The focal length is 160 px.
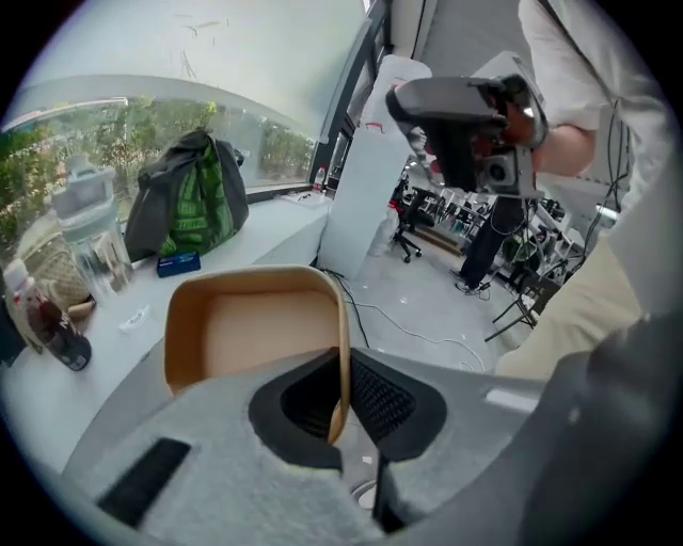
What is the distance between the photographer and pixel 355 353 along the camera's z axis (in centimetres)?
9.6

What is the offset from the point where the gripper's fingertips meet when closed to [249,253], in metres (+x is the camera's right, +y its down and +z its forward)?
(-0.238, -0.094, 0.256)

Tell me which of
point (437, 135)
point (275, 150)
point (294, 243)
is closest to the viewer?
point (437, 135)

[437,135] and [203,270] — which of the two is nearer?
[437,135]

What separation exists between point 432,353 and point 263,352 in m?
0.88

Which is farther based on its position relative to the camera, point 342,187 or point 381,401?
point 342,187

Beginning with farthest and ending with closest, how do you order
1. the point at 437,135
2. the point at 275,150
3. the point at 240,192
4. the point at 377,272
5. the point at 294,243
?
the point at 377,272, the point at 275,150, the point at 294,243, the point at 240,192, the point at 437,135

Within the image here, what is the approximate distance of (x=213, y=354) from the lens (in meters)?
0.13

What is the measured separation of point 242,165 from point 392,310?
1.09m

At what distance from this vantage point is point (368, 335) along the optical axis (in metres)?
0.73

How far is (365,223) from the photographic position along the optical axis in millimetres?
868

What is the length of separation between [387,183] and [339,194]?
25.4 cm

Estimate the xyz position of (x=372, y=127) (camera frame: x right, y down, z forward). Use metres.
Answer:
(0.153, -0.706, 0.635)

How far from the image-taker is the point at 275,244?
0.43 metres

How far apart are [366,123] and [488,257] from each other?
5.240 feet

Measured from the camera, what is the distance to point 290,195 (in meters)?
0.89

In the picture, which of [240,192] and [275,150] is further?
[275,150]

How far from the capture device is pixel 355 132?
2.082 ft

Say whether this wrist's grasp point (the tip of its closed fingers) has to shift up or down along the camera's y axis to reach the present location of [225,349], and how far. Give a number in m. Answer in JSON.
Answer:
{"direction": "down", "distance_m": 0.028}

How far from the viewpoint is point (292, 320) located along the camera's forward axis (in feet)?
0.45

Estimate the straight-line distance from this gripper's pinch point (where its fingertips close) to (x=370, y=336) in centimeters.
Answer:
68.3

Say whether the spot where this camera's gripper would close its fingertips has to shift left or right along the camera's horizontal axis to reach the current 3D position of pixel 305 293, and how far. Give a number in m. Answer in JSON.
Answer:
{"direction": "left", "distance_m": 0.040}

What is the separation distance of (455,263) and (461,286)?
782 mm

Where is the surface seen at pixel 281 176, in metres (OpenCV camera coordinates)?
(-0.392, -0.603, 0.917)

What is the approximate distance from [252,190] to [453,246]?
319.0 centimetres

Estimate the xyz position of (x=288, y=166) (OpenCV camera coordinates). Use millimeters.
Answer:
(-356, -688, 938)

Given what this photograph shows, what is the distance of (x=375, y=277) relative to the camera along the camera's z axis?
1.16 metres
